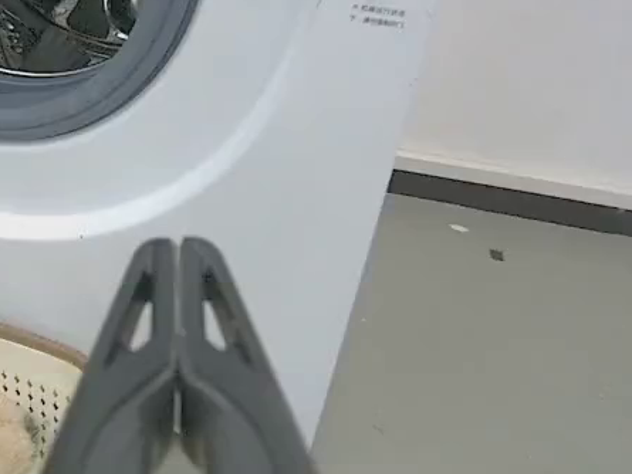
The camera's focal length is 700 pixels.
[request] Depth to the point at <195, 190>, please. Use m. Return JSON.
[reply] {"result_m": 0.483}
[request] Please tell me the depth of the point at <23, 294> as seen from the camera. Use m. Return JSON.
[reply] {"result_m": 0.561}
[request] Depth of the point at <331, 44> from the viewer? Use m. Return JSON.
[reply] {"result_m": 0.409}
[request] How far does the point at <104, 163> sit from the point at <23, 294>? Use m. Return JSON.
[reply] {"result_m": 0.153}
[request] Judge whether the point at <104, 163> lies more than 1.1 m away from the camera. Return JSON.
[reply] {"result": false}
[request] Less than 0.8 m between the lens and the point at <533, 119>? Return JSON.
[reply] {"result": false}
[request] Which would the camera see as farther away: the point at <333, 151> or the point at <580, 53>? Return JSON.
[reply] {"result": "point at <580, 53>"}
